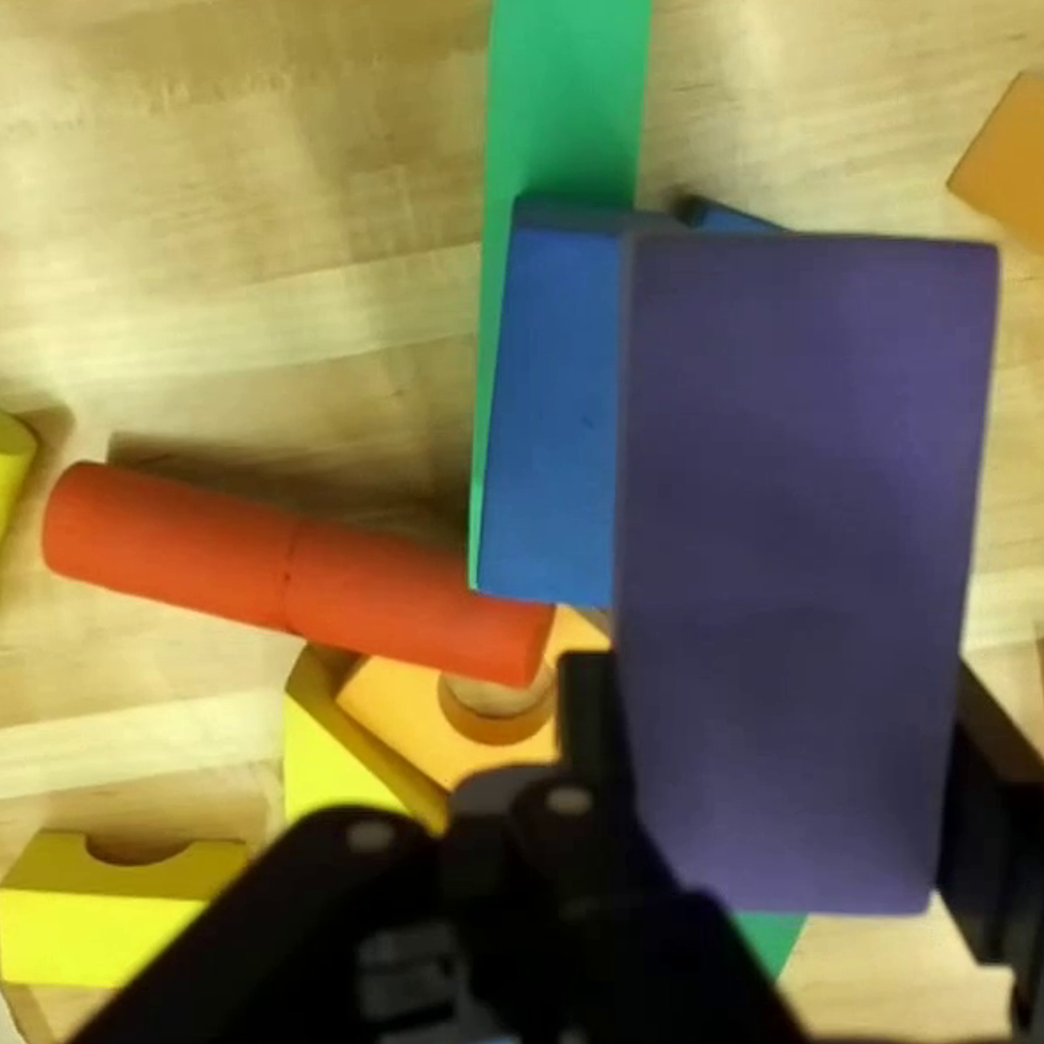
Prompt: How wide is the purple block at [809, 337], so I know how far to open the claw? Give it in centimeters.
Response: 3.7

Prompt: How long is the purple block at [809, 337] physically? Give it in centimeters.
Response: 7.4

